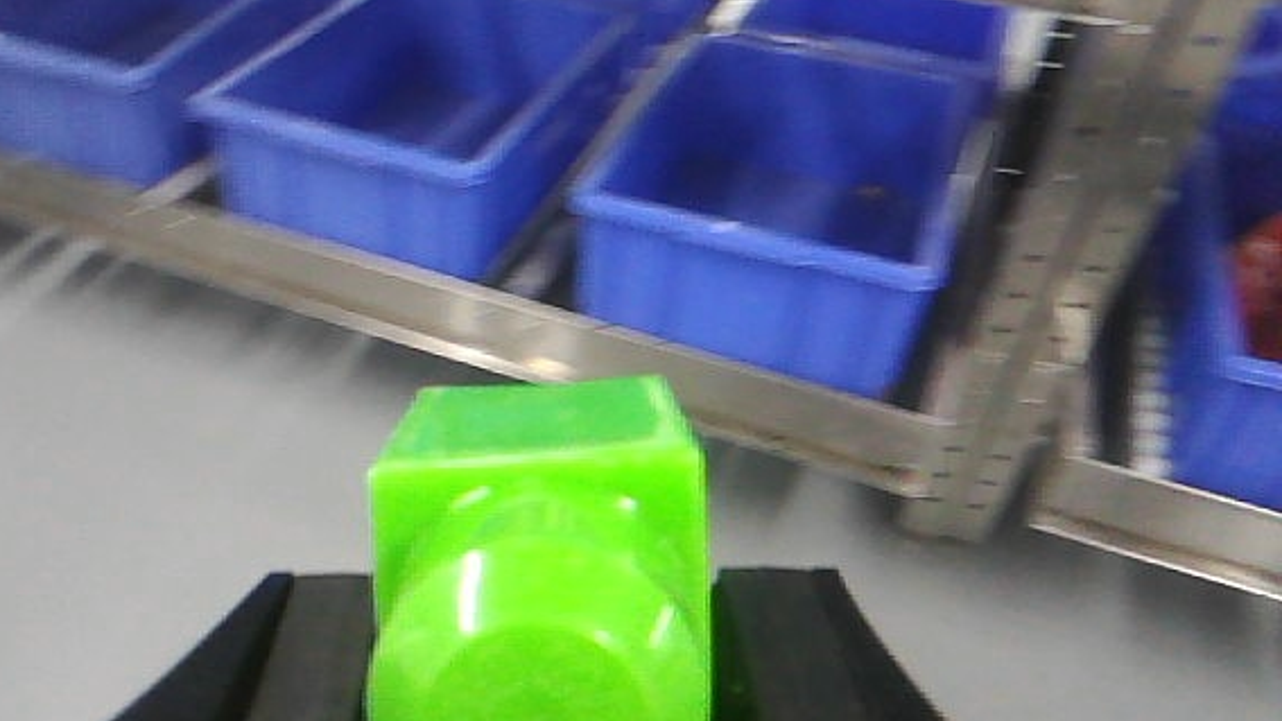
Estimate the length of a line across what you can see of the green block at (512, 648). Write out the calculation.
Actual span ~ 2.9 cm
Edge pixels: (371, 648), (711, 648)
Apparent span = 711 - 371 = 340 px
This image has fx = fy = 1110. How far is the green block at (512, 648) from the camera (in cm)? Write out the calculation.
Depth = focal length * actual span / apparent span = 1110 * 2.9 / 340 = 9.5 cm
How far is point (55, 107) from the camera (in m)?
1.348
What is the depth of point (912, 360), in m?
1.191
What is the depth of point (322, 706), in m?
0.096
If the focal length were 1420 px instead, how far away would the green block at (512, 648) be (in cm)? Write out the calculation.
Depth = focal length * actual span / apparent span = 1420 * 2.9 / 340 = 12.1 cm
